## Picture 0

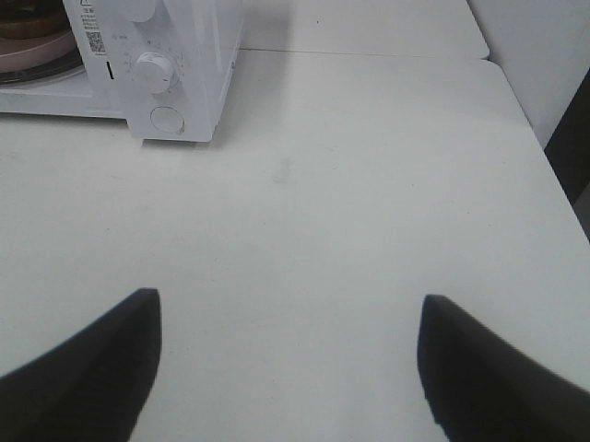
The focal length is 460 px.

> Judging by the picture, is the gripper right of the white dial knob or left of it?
right
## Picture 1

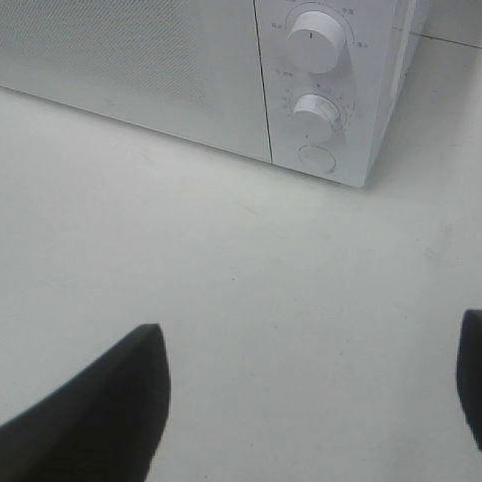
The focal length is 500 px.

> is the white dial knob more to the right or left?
right
